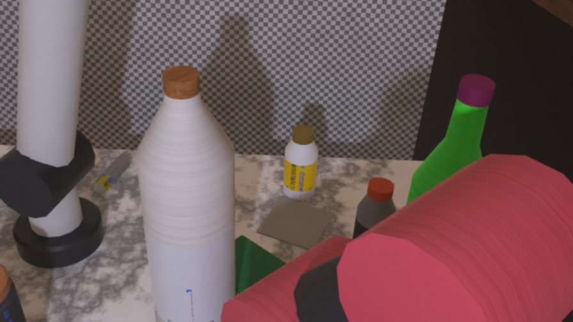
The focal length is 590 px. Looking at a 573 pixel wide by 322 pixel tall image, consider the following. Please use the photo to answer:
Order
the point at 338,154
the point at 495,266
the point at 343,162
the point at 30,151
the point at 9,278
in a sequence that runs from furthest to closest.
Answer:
the point at 338,154
the point at 343,162
the point at 30,151
the point at 9,278
the point at 495,266

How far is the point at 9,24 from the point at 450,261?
3.116ft

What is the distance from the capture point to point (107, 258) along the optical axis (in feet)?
2.428

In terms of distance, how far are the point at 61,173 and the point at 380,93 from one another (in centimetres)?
61.0

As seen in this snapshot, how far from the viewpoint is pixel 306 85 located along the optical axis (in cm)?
107.1

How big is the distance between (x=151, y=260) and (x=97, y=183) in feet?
0.960

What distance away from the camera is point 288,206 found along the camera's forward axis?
32.85 inches

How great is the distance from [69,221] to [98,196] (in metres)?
0.122

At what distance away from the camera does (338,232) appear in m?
0.800

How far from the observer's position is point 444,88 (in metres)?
2.708

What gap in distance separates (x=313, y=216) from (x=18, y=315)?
396 mm

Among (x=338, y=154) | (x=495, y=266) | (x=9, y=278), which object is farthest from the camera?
(x=338, y=154)

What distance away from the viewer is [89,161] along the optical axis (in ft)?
2.332

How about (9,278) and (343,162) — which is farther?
(343,162)

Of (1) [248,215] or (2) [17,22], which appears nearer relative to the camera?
(1) [248,215]

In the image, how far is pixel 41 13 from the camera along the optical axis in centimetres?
53.3

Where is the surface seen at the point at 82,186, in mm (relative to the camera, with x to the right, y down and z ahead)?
(-292, 37, 851)

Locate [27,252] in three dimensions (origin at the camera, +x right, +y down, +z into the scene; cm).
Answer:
(-31.0, 11.0, 70.8)

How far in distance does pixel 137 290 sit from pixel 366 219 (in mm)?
283

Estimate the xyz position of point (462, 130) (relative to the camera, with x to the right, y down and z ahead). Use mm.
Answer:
(159, -28, 537)

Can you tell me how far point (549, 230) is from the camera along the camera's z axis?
305 mm

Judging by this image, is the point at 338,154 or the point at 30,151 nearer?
the point at 30,151

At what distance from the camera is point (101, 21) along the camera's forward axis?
0.998 meters
